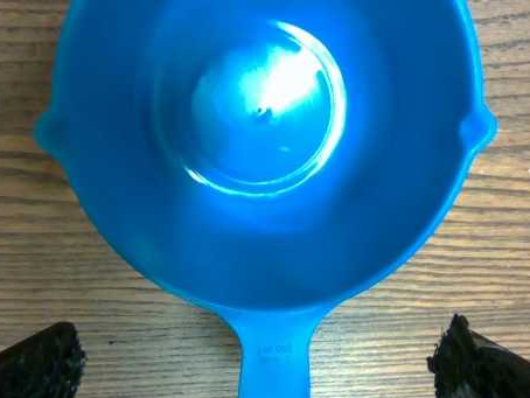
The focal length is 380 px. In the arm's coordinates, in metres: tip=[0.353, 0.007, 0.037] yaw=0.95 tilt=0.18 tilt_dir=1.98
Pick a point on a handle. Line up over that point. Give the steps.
Handle: pixel (274, 333)
Going straight down, the gripper lands at: (263, 345)
Offset right in the image: about 0.002 m
Offset up in the image: about 0.005 m
Image right, in the arm's axes = (cos(yaw), sin(yaw)) = (cos(0.95), sin(0.95)) = (0.582, 0.813)
Image up, in the arm's axes = (-sin(yaw), cos(yaw)) = (-0.813, 0.582)
Move = offset right * image right + offset up * image up = 0.002 * (0.582, 0.813) + 0.005 * (-0.813, 0.582) = (-0.003, 0.005) m
Goal = tip + move = (0.353, 0.007) + (-0.003, 0.005) = (0.350, 0.012) m
Length of the move = sqrt((-0.003)^2 + 0.005^2) = 0.006 m
Lined up before the move (within 0.02 m)? 0.006 < 0.02, so yes
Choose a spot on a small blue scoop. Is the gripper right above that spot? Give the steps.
Small blue scoop: pixel (264, 128)
Going straight down, the gripper lands at: (263, 345)
Offset right in the image: about 0.003 m
Offset up in the image: about 0.049 m
Image right, in the arm's axes = (cos(yaw), sin(yaw)) = (cos(0.95), sin(0.95)) = (0.582, 0.813)
Image up, in the arm's axes = (-sin(yaw), cos(yaw)) = (-0.813, 0.582)
Move = offset right * image right + offset up * image up = 0.003 * (0.582, 0.813) + 0.049 * (-0.813, 0.582) = (-0.038, 0.031) m
Goal = tip + move = (0.353, 0.007) + (-0.038, 0.031) = (0.315, 0.038) m
Length of the move = sqrt((-0.038)^2 + 0.031^2) = 0.049 m
Lined up (within 0.02 m)? 0.049 >= 0.02, so no
